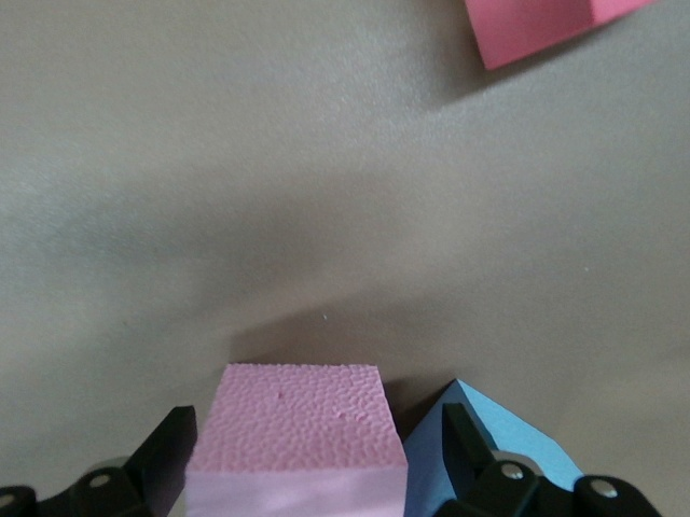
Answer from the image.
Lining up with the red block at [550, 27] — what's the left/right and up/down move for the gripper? right: 6.2 centimeters, up: 12.5 centimeters
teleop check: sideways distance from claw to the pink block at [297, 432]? left: 0.5 centimeters
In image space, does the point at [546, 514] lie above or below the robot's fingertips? below
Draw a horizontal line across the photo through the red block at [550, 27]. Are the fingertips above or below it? below
